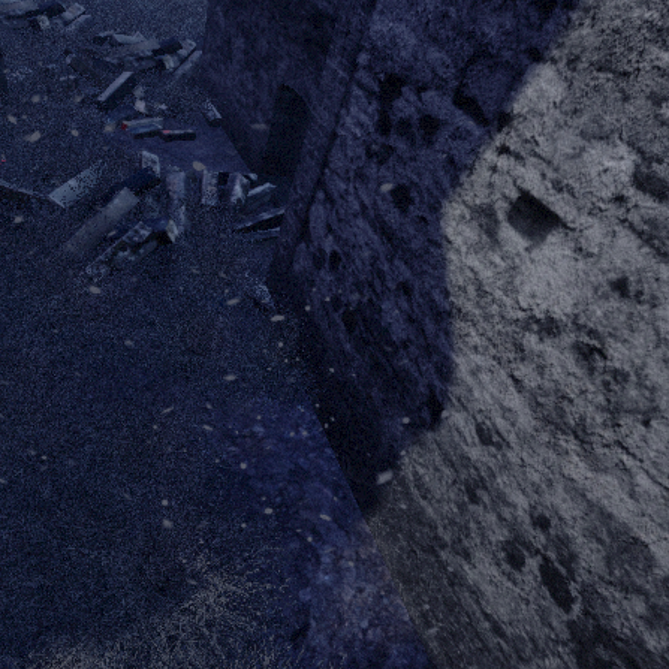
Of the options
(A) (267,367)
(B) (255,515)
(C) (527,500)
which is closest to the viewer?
(C) (527,500)

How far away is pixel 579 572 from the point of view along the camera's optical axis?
2014mm

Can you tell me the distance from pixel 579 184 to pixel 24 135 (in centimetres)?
587

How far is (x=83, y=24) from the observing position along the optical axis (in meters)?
8.34

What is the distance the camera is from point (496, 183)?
7.49 feet

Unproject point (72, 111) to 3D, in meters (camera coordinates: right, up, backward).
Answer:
(-3.17, 2.70, -5.81)

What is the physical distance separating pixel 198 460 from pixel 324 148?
247 centimetres

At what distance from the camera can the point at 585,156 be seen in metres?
1.89

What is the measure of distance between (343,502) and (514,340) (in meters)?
1.94

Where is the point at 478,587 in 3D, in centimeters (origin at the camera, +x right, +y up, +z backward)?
(76, -134, -254)

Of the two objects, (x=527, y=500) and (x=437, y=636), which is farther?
(x=437, y=636)

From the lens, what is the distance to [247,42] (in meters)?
6.77

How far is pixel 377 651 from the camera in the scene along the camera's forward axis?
2.87m

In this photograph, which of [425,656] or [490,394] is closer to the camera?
[490,394]

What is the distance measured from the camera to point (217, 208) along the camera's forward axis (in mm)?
5411

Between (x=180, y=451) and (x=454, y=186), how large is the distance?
7.68ft

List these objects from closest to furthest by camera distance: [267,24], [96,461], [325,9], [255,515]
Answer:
1. [96,461]
2. [255,515]
3. [325,9]
4. [267,24]

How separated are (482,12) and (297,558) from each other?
10.7 ft

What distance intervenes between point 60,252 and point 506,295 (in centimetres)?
355

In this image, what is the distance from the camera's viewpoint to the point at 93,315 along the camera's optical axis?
12.0 feet

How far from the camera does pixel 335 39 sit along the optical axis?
11.4 ft

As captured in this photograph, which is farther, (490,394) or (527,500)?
(490,394)

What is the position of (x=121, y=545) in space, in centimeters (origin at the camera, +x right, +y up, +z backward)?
(-116, -116, -262)
